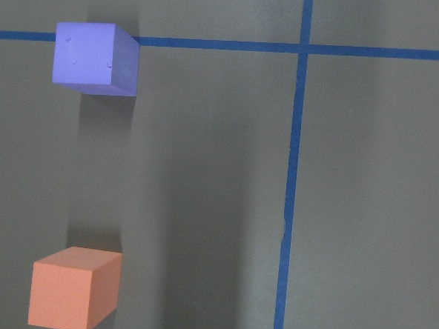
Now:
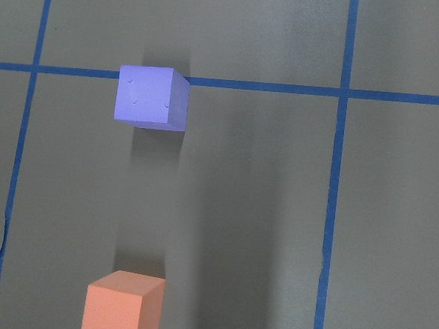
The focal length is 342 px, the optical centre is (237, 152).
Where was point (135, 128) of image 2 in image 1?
[82, 95]
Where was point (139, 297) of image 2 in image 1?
[89, 272]
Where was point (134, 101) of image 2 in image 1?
[74, 62]
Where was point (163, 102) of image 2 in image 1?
[105, 62]
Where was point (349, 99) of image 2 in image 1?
[309, 55]
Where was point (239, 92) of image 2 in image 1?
[192, 52]
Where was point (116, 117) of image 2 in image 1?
[54, 80]
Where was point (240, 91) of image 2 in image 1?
[194, 50]
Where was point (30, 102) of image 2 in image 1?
out of view
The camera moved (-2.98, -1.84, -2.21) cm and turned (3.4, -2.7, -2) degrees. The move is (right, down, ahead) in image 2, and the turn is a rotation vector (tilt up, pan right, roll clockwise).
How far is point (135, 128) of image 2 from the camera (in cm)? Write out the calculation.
In image 1: (82, 95)
Lens distortion: small
With the camera's turn undone = (82, 95) rotated by (-3.4, 2.7, 2) degrees = (104, 112)
Disparity in x = 104 − 135 = -31 px
Pixels from centre = 104 − 237 = -133 px
Depth = (focal length × move right − pixels from centre × move ahead) ÷ disparity = (342 × (-2.98) − (-133) × (-2.21)) ÷ (-31) = (-1019.16 − 293.93) ÷ (-31) = -1313.09 ÷ (-31) = 42.4 cm
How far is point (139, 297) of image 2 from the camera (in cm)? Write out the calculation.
In image 1: (89, 272)
Lens distortion: small
With the camera's turn undone = (89, 272) rotated by (-3.4, 2.7, 2) degrees = (100, 288)
Disparity in x = 100 − 139 = -39 px
Pixels from centre = 100 − 237 = -137 px
Depth = (focal length × move right − pixels from centre × move ahead) ÷ disparity = (342 × (-2.98) − (-137) × (-2.21)) ÷ (-39) = (-1019.16 − 302.77) ÷ (-39) = -1321.93 ÷ (-39) = 33.9 cm
